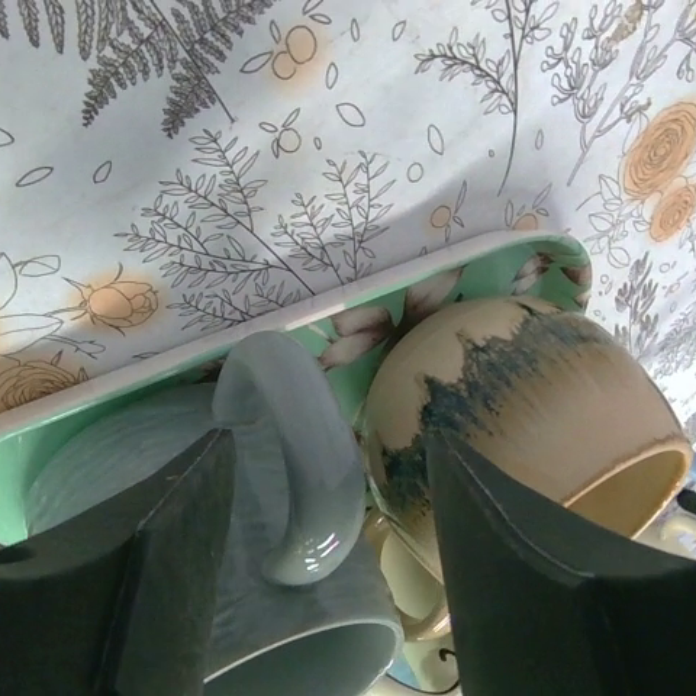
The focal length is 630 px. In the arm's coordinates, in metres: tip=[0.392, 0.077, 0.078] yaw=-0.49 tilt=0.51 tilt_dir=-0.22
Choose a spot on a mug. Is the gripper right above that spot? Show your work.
Mug: at (303, 616)
Going straight down, the gripper lands at: (334, 433)
Offset right in the picture ≈ -0.021 m
Offset up in the picture ≈ -0.027 m
Picture right, in the arm's axes = (cos(yaw), sin(yaw)) = (cos(-0.49), sin(-0.49)) = (0.882, -0.471)
Picture up, in the arm's axes = (-sin(yaw), cos(yaw)) = (0.471, 0.882)
Move = offset right · picture right + offset up · picture up = -0.021 · (0.882, -0.471) + (-0.027) · (0.471, 0.882) = (-0.031, -0.014) m
New position = tip + move = (0.392, 0.077) + (-0.031, -0.014) = (0.361, 0.063) m
Distance to move = √((-0.031)² + (-0.014)²) = 0.034 m
Lined up (within 0.02 m)? 0.034 ≥ 0.02, so no
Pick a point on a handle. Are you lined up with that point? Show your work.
Handle: at (270, 383)
Going straight down, the gripper lands at: (334, 433)
Offset right in the picture ≈ -0.011 m
Offset up in the picture ≈ 0.012 m
Picture right, in the arm's axes = (cos(yaw), sin(yaw)) = (cos(-0.49), sin(-0.49)) = (0.882, -0.471)
Picture up, in the arm's axes = (-sin(yaw), cos(yaw)) = (0.471, 0.882)
Move = offset right · picture right + offset up · picture up = -0.011 · (0.882, -0.471) + 0.012 · (0.471, 0.882) = (-0.004, 0.016) m
New position = tip + move = (0.392, 0.077) + (-0.004, 0.016) = (0.388, 0.093) m
Distance to move = √((-0.004)² + 0.016²) = 0.016 m
Lined up (within 0.02 m)? 0.016 < 0.02, so yes
